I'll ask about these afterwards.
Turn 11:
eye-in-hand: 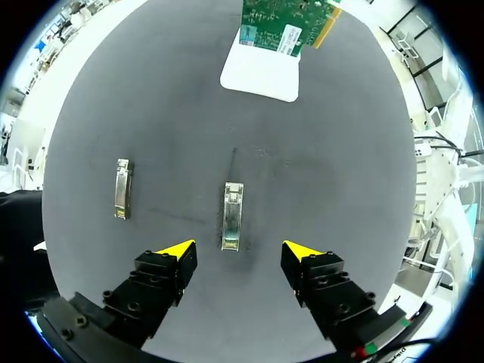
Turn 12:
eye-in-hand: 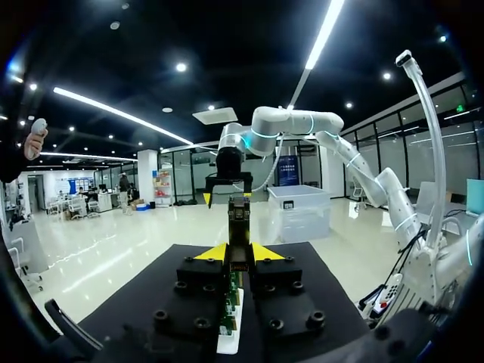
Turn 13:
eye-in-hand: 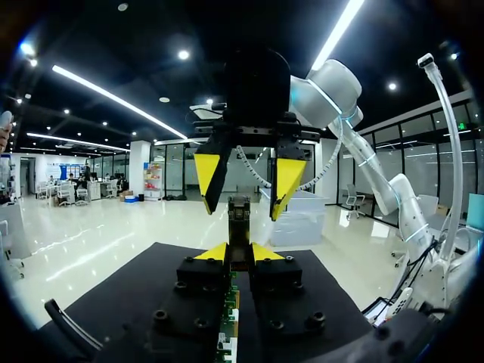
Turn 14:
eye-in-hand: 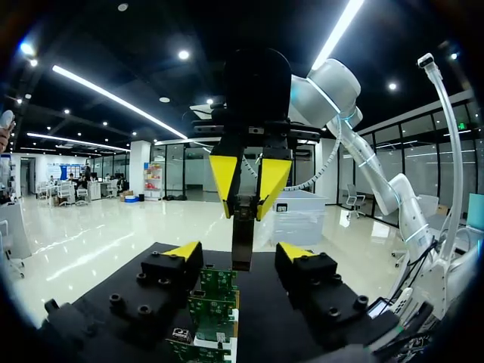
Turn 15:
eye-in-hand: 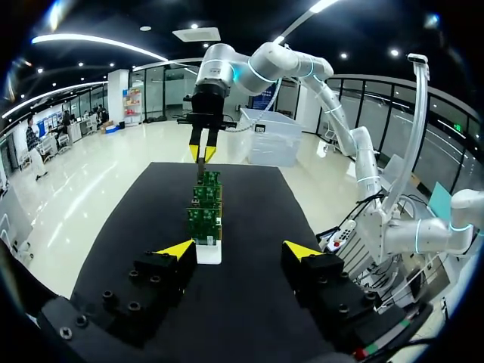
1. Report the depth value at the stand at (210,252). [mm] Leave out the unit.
368
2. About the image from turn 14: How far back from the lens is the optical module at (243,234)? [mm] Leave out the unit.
106
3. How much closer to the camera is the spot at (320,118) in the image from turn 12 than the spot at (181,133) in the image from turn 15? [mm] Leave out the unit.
3352
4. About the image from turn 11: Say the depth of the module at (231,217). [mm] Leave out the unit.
132
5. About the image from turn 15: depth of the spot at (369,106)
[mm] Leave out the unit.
2894
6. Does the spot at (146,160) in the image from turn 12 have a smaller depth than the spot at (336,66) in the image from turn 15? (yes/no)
No
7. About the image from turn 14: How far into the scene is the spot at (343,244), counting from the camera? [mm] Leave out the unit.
2204
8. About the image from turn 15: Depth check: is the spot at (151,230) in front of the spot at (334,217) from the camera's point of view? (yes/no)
Yes
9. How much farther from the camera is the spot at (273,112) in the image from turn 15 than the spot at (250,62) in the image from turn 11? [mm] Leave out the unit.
3224
